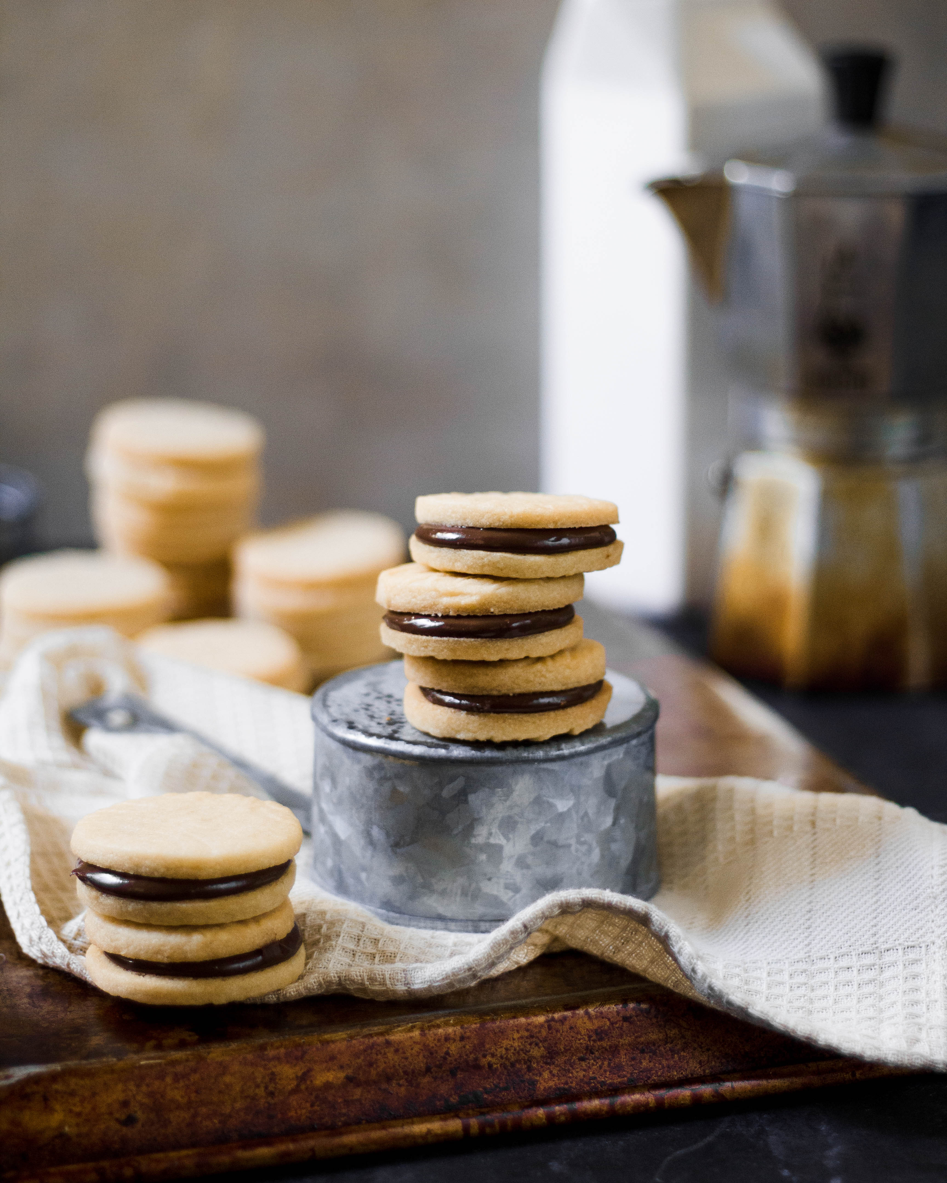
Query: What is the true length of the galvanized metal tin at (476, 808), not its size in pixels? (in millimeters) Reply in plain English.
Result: Taking its longest dimension, the galvanized metal tin at (476, 808) measures about 84 mm.
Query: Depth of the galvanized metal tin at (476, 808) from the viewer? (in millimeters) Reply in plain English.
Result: The camera is separated from the galvanized metal tin at (476, 808) by 503 mm.
